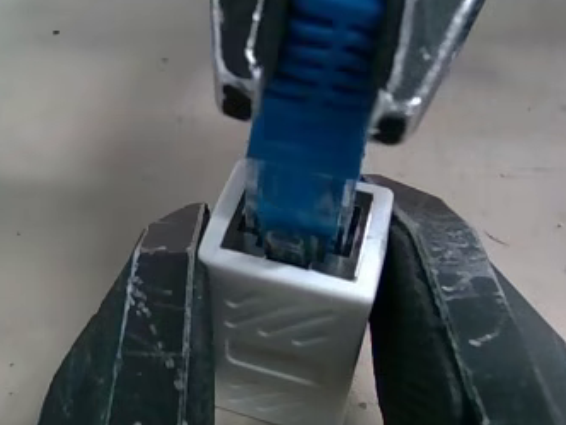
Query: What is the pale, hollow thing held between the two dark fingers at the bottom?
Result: A plastic connector housing
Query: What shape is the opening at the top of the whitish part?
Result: Roughly square
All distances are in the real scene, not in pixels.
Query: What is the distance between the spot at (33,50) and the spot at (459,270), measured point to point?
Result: The distance of the spot at (33,50) from the spot at (459,270) is about 110 millimeters.
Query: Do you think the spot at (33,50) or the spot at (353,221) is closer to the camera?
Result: Checking the spot at (33,50) against the spot at (353,221), the one with less depth is the spot at (353,221).
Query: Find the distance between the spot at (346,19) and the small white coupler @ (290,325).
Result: From the spot at (346,19) to the small white coupler @ (290,325) it is 36 millimeters.
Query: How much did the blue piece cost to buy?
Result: I can't tell its price from a photo.
